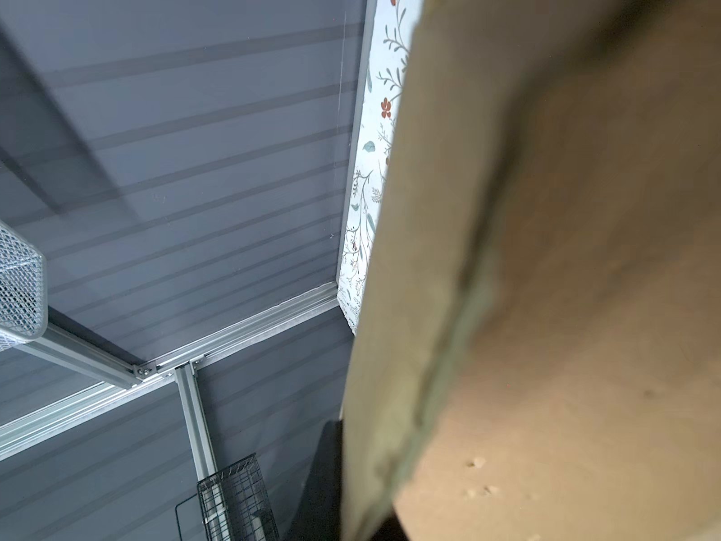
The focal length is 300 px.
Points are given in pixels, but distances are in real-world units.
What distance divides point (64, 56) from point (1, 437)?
690mm

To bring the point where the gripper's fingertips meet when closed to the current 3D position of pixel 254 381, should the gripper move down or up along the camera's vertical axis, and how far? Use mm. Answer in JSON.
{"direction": "down", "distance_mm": 178}

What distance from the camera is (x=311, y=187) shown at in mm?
462

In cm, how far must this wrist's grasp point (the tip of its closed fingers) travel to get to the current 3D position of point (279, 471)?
60.9

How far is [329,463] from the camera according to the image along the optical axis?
7.5 centimetres

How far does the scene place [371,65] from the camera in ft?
0.948

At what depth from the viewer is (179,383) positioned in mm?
618

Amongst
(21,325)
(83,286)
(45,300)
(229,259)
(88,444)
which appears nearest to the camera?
(21,325)

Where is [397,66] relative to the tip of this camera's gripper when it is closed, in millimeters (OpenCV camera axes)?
(37, -213, 163)

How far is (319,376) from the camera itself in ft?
2.249

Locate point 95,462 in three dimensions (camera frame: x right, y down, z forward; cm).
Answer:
(-49.6, 33.6, 55.0)

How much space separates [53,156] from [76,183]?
3.1 cm

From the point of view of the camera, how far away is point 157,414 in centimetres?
60.0

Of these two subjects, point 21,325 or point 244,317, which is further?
point 244,317

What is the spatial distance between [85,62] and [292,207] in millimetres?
278

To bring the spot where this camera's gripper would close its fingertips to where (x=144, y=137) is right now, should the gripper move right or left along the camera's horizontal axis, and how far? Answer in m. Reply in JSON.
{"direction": "left", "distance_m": 0.205}

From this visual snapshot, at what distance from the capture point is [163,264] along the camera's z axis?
1.391ft

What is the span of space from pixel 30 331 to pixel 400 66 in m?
0.372

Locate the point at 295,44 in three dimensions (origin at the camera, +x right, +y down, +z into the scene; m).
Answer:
(-0.065, -0.208, 0.292)

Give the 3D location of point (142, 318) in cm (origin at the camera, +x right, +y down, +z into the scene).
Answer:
(-36.6, 7.5, 49.3)

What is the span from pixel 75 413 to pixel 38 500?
0.133 meters

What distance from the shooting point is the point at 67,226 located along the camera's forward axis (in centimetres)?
31.2

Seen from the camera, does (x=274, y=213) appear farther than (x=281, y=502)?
No

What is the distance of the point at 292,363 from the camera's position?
2.261 feet

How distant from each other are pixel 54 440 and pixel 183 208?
0.552 m

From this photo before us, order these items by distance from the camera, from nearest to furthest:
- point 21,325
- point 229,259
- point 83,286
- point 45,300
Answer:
point 21,325 < point 45,300 < point 83,286 < point 229,259

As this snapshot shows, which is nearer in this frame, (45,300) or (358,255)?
(45,300)
